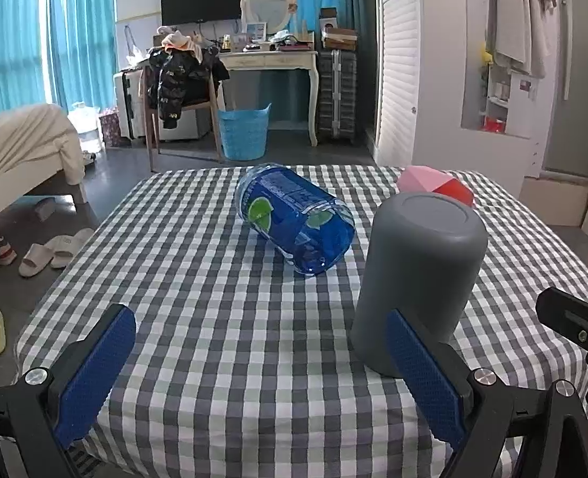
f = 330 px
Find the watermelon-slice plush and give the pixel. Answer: I can't tell, because I don't see any watermelon-slice plush.
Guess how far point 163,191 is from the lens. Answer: The depth of point 163,191 is 42.0 centimetres.
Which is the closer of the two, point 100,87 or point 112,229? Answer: Of point 100,87 and point 112,229, the camera is closer to point 112,229.
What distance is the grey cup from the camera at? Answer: From the viewpoint of this photo, the grey cup is 15.5 centimetres away.
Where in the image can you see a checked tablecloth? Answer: 219,306
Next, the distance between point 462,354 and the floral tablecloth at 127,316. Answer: I can't spot any floral tablecloth.
